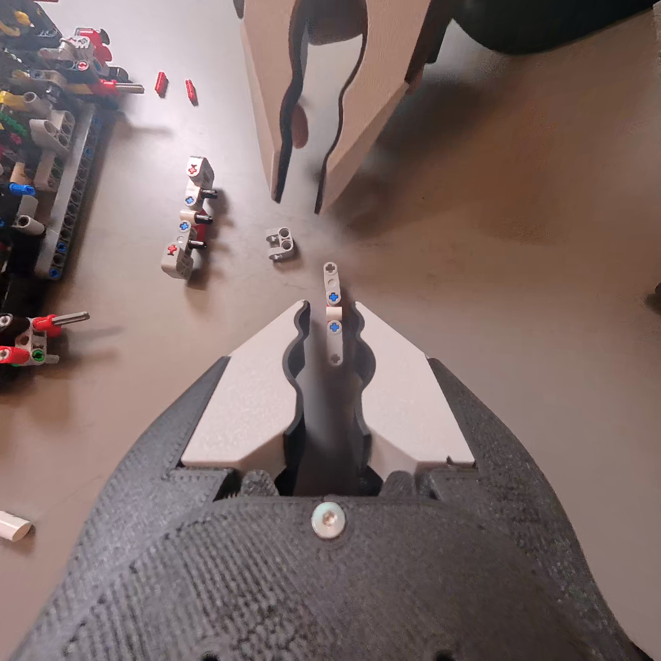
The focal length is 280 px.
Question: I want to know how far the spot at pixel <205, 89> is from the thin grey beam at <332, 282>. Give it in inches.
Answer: 6.8 inches

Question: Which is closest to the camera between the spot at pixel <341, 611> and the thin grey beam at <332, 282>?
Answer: the spot at pixel <341, 611>

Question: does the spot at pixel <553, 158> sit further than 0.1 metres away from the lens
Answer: yes

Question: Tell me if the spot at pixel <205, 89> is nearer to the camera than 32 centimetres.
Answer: yes

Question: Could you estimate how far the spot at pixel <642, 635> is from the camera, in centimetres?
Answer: 12.7 centimetres

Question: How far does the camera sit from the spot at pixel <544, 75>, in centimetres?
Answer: 19.5 centimetres

